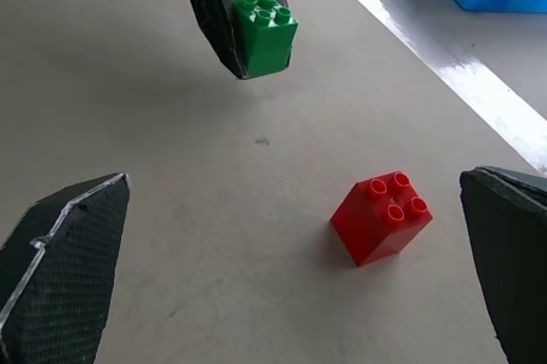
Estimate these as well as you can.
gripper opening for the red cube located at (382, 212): 4.5 cm.
